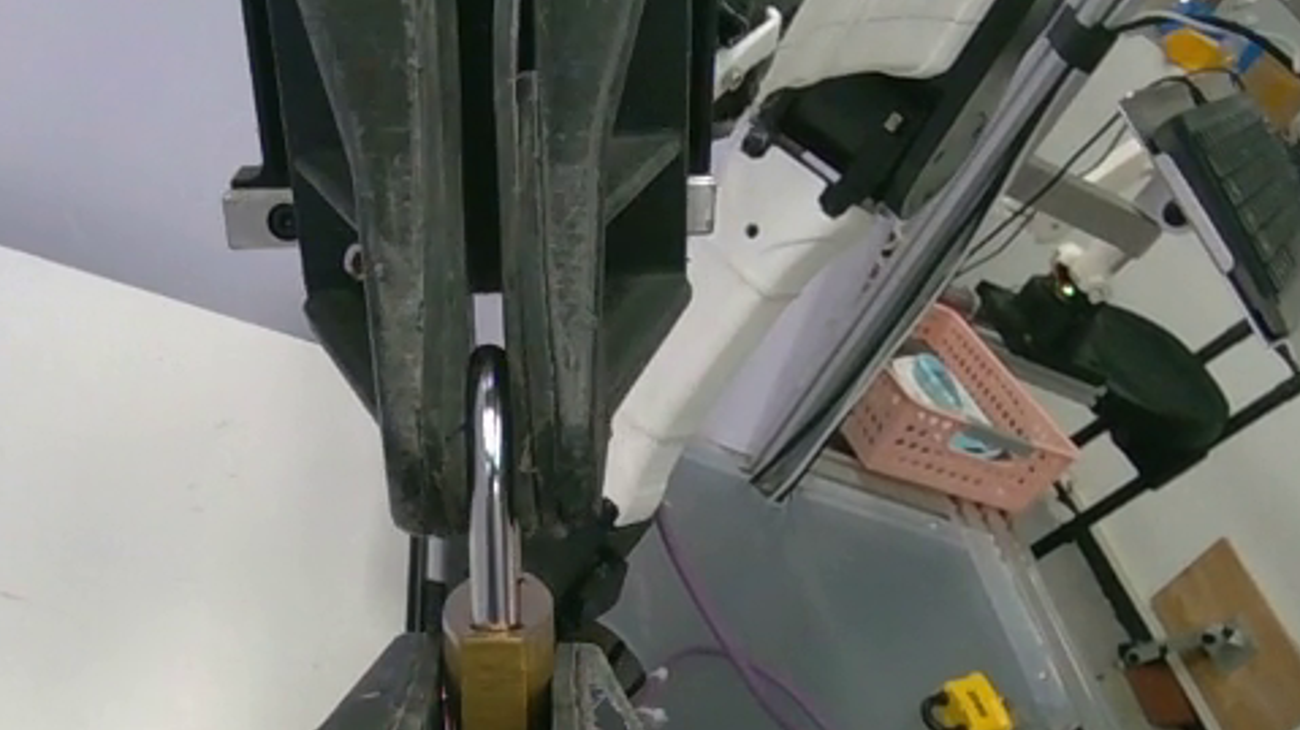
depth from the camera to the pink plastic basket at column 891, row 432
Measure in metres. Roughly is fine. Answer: 1.06 m
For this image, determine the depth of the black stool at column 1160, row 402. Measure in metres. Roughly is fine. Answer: 1.74 m
